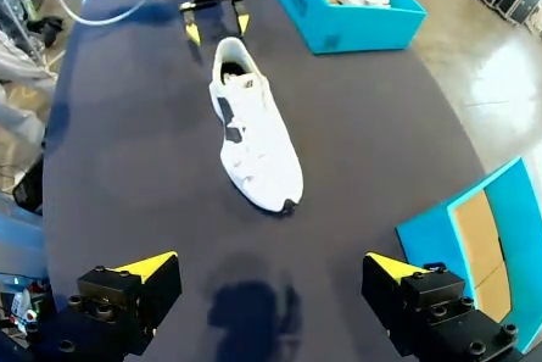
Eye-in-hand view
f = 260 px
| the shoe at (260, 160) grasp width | 9 centimeters |
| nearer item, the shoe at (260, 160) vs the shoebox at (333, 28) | the shoe |
